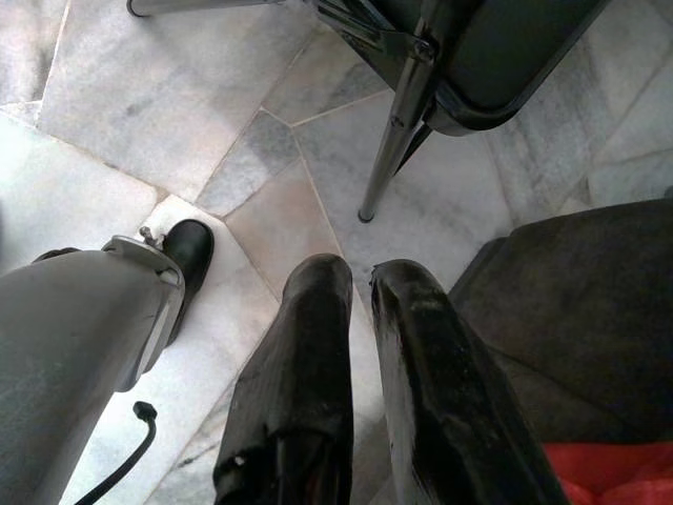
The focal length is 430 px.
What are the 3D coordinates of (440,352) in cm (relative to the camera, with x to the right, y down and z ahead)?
(1.5, 1.6, 6.3)

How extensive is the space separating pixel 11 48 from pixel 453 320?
730 millimetres

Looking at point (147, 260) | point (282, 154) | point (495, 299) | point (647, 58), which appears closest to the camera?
point (147, 260)

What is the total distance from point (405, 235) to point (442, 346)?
2.055ft

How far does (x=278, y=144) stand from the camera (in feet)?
2.083

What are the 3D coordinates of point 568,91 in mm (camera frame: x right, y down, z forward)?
(404, -270, 731)

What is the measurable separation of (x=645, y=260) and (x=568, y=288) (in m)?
0.078

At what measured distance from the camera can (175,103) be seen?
60.8 cm

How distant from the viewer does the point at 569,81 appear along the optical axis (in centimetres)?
73.1

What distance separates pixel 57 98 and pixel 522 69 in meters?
0.605

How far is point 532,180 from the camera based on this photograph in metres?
0.725

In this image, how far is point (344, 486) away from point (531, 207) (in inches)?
29.71

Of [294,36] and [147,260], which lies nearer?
[147,260]

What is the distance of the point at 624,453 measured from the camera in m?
0.257

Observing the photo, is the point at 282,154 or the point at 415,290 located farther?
the point at 282,154

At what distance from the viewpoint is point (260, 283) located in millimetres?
651

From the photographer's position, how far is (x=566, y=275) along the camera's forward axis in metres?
0.446

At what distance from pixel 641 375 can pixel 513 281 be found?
0.729ft

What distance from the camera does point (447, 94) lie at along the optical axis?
10.26 inches

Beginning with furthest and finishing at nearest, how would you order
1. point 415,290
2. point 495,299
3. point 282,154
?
point 282,154 → point 495,299 → point 415,290

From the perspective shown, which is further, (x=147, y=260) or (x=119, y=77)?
(x=119, y=77)

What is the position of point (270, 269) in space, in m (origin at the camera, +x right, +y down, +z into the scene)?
(-0.100, 0.036, 0.649)

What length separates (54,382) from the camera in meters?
0.148
